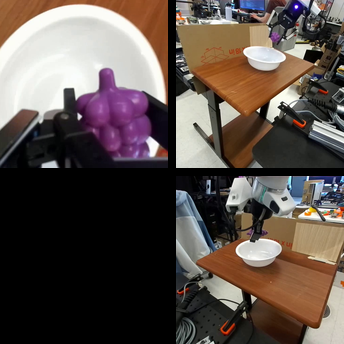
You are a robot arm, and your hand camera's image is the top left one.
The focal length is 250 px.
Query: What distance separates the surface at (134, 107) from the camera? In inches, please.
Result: 6 in
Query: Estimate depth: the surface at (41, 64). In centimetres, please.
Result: 27 cm
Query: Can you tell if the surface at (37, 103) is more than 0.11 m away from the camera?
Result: yes
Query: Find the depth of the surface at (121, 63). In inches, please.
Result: 12 in
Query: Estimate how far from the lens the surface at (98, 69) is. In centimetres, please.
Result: 31 cm
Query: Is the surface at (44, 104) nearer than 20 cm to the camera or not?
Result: no
